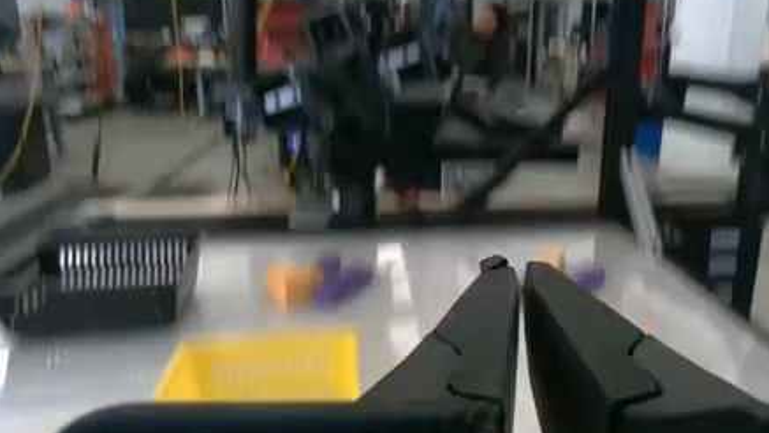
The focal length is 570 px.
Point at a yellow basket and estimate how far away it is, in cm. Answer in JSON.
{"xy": [278, 366], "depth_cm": 40.3}
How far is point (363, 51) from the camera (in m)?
0.553
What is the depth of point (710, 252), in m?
0.891
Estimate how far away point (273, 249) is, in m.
0.725
